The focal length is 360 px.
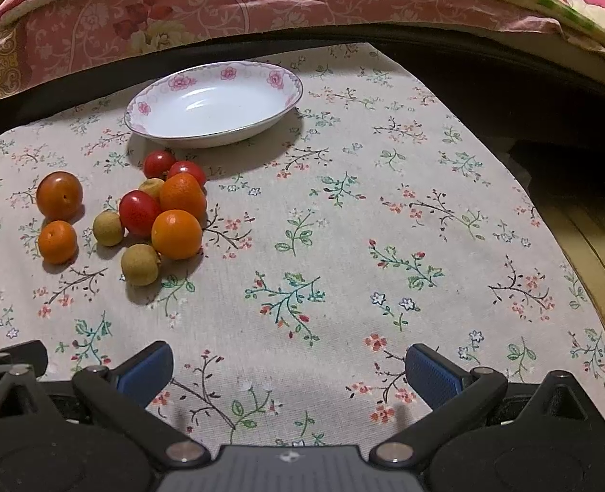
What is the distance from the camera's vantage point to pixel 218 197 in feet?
0.891

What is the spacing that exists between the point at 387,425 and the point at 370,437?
0.011 metres

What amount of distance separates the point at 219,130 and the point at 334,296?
8.29 inches

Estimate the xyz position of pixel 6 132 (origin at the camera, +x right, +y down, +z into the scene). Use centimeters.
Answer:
(-40.9, -16.5, 34.9)

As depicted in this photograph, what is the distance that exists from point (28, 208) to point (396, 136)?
0.365 m

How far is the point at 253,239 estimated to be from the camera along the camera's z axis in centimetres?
24.1

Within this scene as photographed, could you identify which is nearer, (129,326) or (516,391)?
(516,391)

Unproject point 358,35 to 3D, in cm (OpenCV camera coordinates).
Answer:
(7.9, -29.2, 42.7)

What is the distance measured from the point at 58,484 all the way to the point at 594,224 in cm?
105.9

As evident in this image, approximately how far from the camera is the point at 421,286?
0.712 feet

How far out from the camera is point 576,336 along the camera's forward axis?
0.620 feet

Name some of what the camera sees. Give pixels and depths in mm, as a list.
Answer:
- large red-orange fruit (60, 195): 234 mm
- pink floral quilt (238, 3): 371 mm

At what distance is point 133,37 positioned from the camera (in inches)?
14.33

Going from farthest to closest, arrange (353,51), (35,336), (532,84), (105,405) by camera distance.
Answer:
(532,84) > (353,51) > (35,336) > (105,405)

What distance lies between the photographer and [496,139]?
24.60 inches

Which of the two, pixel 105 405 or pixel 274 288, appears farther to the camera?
pixel 274 288

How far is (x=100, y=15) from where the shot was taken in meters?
0.336

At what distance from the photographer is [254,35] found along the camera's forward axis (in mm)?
403
